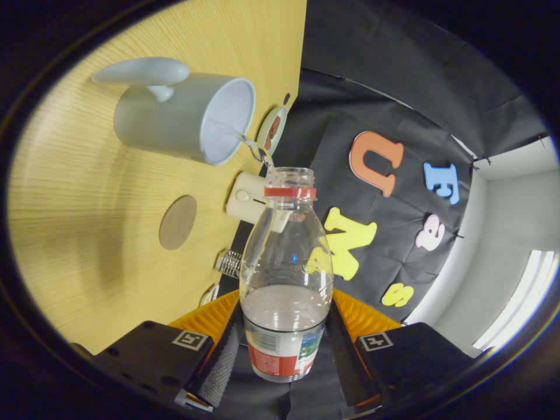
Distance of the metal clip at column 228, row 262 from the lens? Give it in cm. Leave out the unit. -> 60.5
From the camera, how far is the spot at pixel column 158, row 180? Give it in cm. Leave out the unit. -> 22.6
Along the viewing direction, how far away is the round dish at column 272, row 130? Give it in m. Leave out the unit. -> 0.561
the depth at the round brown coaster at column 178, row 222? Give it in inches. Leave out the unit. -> 11.9
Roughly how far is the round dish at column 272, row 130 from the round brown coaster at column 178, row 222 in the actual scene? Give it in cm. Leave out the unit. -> 43.5
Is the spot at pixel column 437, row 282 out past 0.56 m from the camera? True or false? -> true
